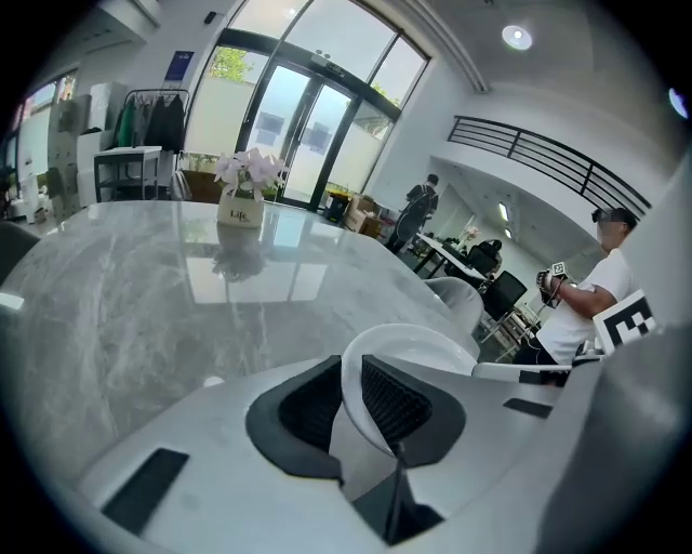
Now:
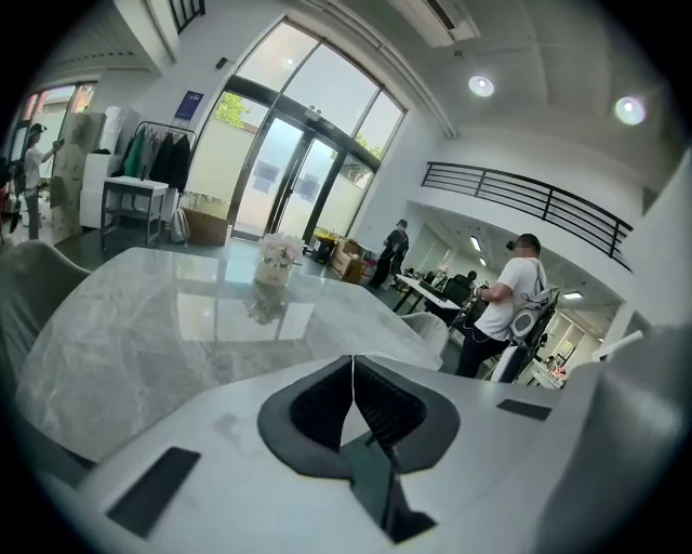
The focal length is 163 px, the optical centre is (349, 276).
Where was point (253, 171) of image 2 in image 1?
[255, 124]
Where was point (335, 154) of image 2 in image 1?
[348, 101]
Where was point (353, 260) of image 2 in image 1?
[368, 218]
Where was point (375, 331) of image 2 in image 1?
[388, 297]
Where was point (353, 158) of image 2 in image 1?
[368, 106]
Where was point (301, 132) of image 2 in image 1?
[307, 79]
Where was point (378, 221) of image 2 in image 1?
[398, 176]
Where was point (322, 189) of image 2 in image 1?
[334, 141]
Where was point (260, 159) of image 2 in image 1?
[262, 110]
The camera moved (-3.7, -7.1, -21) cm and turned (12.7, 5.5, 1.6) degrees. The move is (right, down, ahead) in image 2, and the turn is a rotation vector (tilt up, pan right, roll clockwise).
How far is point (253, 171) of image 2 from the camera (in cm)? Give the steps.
In image 1: (255, 124)
Lens distortion: too large to triangulate
Depth by eye ≈ 228.0 cm
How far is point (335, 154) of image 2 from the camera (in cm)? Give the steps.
In image 1: (348, 101)
Lens distortion: too large to triangulate
Depth by eye ≈ 284.5 cm
